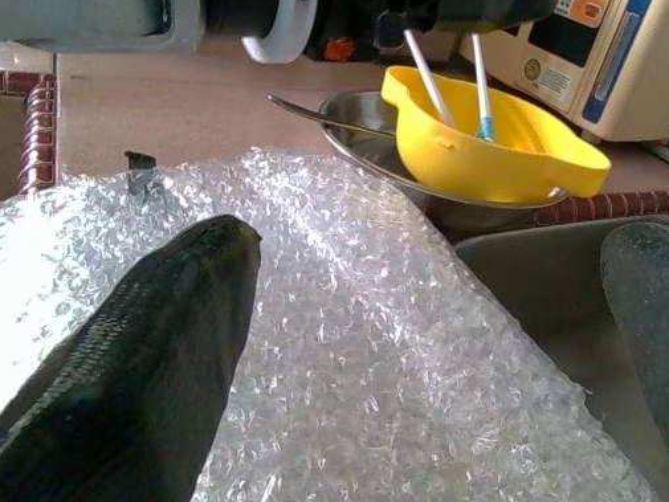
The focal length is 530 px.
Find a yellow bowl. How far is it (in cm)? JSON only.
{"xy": [535, 158], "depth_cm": 27.2}
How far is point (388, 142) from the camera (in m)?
0.349
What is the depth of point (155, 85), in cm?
38.3
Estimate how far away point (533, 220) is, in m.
0.364
